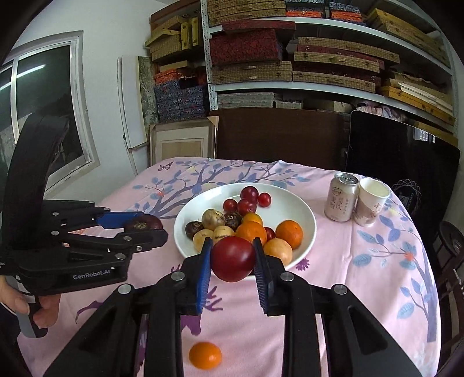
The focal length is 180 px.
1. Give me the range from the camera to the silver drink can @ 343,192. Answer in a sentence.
The depth is 0.294 metres.
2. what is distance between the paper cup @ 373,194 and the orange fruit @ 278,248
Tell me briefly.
approx 0.235 metres
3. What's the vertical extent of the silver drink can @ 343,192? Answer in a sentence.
I'd say 0.083 metres.
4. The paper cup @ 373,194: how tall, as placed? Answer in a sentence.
It's 0.082 metres tall.
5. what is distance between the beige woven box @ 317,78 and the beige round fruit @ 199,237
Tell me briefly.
Roughly 1.069 metres in a straight line.
